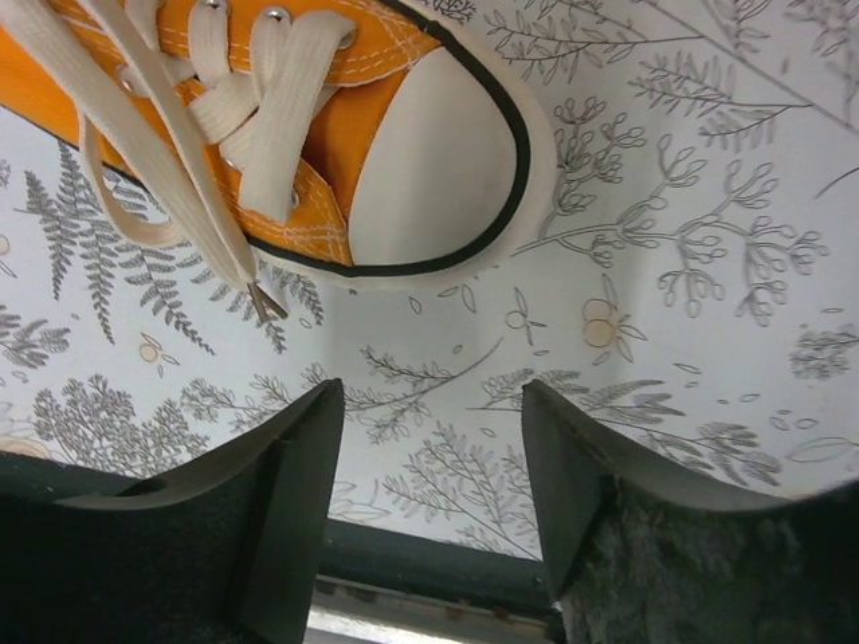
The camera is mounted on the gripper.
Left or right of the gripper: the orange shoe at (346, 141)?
left
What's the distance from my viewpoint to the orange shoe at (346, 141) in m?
0.140
